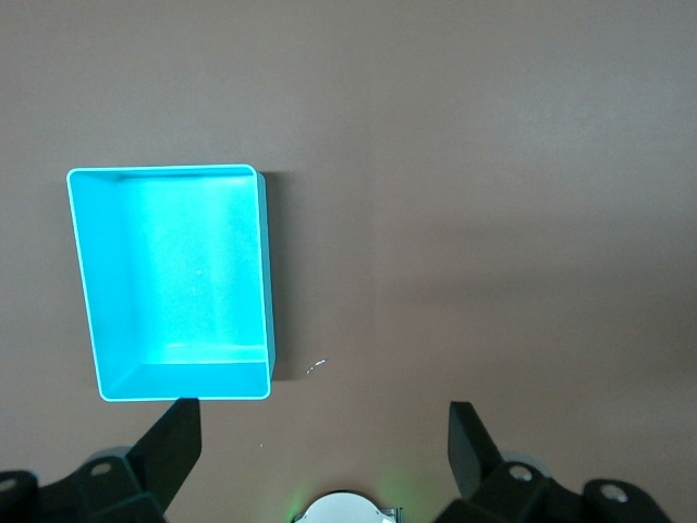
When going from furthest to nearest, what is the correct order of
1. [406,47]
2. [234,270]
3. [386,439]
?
[386,439]
[234,270]
[406,47]

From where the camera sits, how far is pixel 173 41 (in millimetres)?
589

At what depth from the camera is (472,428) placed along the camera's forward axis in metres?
0.129

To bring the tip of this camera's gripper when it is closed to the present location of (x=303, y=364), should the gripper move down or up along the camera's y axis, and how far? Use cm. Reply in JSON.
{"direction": "down", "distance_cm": 9.8}

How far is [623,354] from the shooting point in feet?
2.263

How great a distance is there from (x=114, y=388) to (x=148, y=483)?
23.13 inches

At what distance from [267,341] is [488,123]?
0.450 meters

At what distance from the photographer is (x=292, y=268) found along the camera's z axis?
65.6 cm

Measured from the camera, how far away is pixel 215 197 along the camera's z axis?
0.633m

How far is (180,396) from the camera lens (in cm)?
59.6

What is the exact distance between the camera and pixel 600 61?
600mm

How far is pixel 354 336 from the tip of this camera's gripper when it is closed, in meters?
0.517

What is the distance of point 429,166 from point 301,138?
0.194m

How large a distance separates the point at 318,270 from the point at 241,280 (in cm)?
12.2

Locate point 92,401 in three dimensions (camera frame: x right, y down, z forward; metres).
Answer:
(-0.433, 0.225, 0.697)

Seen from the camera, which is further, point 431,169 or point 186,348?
point 186,348

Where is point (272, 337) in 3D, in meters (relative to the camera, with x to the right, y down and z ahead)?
(-0.123, 0.110, 0.656)

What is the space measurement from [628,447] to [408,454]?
38.2 cm

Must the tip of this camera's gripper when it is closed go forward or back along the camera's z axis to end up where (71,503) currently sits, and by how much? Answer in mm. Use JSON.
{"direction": "back", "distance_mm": 67}

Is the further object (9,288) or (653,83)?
(9,288)

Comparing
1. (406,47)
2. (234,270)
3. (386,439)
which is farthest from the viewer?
(386,439)

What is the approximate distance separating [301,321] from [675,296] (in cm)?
60.2

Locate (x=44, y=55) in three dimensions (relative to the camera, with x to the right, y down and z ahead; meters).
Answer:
(-0.434, -0.298, 0.591)

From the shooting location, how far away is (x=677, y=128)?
0.619 m

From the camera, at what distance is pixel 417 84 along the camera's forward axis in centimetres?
60.4

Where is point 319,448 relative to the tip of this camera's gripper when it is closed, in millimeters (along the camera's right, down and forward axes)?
(-45, 249, 554)

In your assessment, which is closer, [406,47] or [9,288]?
[406,47]
